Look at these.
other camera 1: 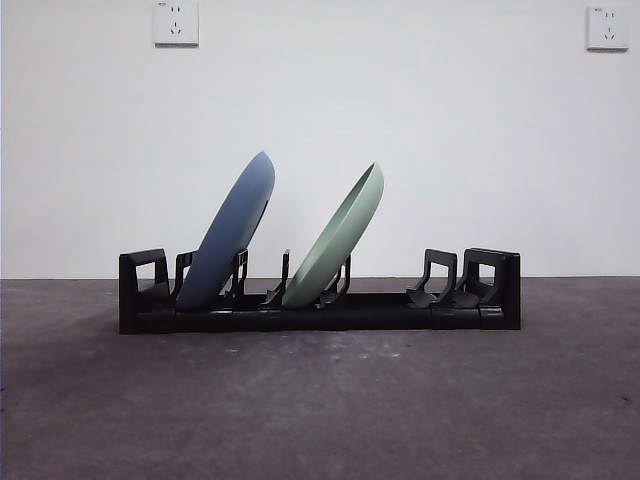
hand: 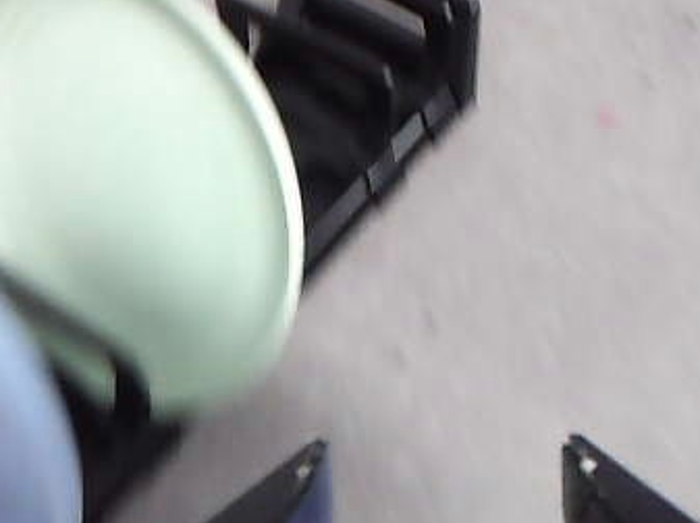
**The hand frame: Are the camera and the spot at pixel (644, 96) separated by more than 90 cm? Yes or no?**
no

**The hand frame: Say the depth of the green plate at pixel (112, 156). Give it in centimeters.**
Depth: 41.2 cm.

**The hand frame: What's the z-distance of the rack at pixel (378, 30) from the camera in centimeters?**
The depth is 49.3 cm.

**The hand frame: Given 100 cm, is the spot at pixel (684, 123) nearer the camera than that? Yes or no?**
yes

